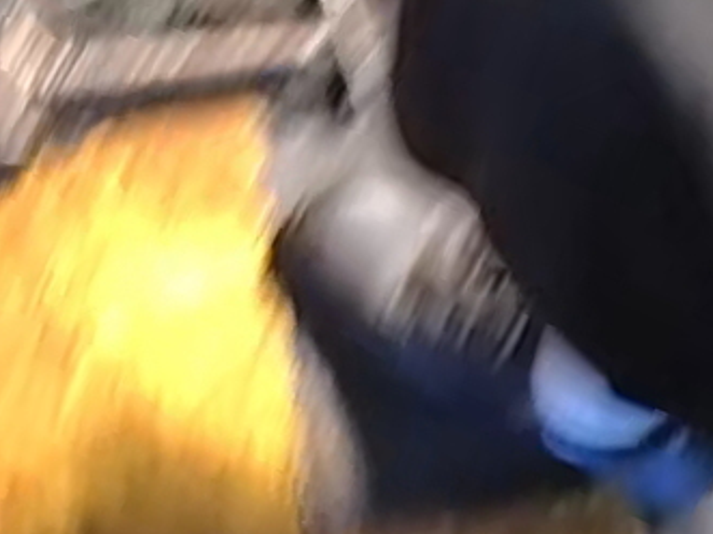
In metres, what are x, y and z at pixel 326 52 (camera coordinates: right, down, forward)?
(-0.019, -0.134, 0.807)

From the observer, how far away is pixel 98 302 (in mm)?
787

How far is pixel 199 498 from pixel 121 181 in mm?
201

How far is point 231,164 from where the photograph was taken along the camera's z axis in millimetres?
803

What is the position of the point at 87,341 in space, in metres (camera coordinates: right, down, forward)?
(-0.162, 0.045, 0.780)

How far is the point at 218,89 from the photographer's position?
0.805m

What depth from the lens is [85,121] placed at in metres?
0.808

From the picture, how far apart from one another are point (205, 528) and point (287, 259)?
0.167 meters

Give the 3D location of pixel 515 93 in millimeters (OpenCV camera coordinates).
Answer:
(38, -42, 313)

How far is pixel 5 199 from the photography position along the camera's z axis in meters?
0.801

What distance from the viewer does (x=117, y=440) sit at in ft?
2.498

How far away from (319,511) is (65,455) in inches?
5.94

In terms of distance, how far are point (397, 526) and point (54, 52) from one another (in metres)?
0.346

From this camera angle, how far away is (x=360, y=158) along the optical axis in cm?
73.6

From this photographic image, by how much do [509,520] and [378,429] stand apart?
0.089m

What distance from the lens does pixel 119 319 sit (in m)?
0.783

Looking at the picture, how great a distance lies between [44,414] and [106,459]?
0.048m

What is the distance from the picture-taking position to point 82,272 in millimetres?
794
